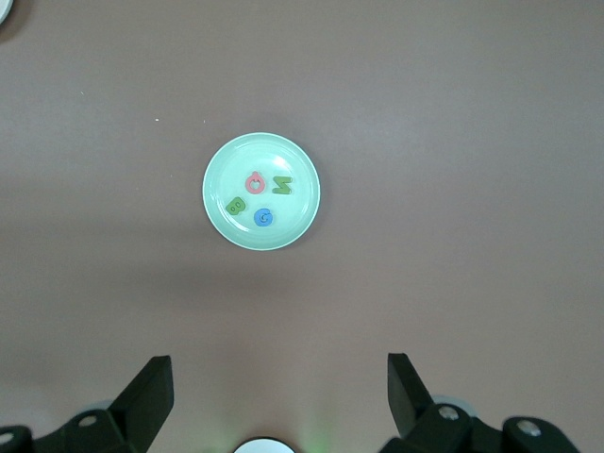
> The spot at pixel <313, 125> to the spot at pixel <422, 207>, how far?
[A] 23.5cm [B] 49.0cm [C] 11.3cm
[A]
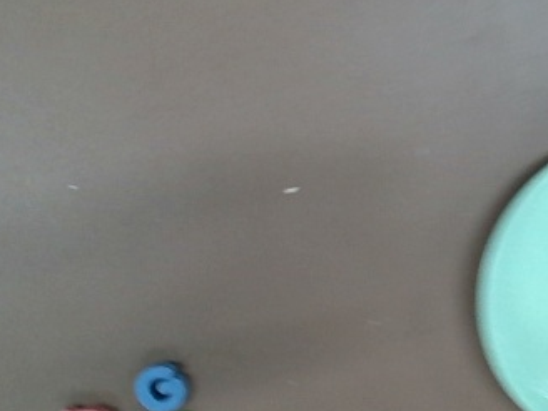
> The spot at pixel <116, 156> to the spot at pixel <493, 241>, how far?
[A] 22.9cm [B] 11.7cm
[A]
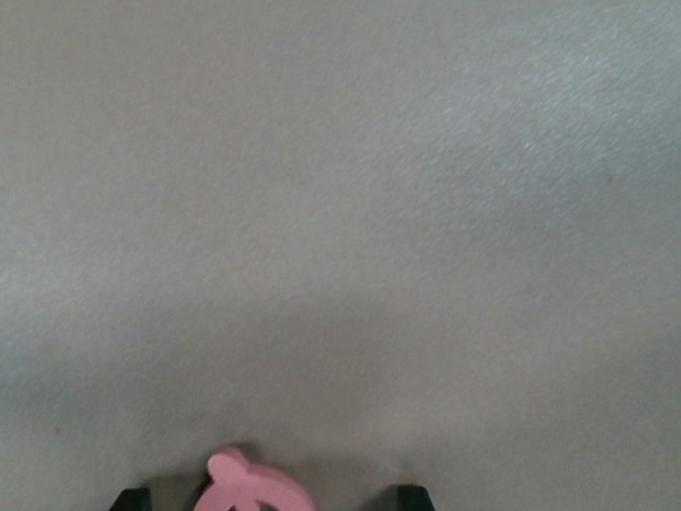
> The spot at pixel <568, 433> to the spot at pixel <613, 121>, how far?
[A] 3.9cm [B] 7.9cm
[B]
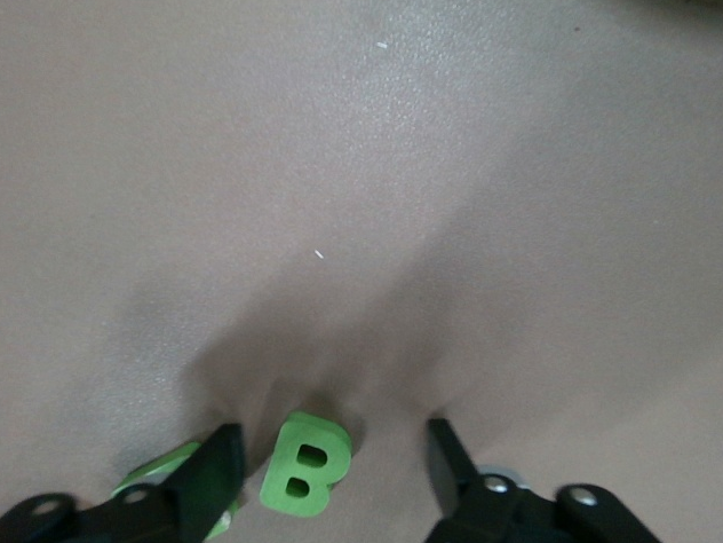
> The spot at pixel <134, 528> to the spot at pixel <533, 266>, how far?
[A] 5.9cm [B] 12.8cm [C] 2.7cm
[B]
